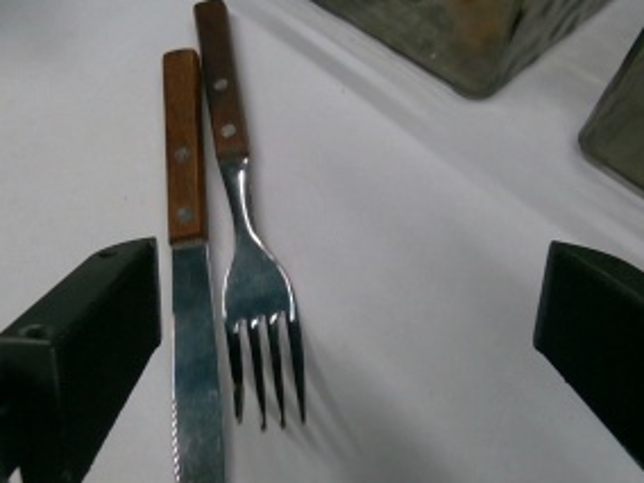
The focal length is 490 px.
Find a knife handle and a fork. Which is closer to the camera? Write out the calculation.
Knife handle: pixel (180, 62), depth ~ 21.3 cm
Fork: pixel (257, 289), depth ~ 16.8 cm
Compare the depths: 16.8 < 21.3
Closer: fork
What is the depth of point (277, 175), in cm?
19.2
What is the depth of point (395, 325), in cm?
15.7
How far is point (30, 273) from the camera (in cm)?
18.0
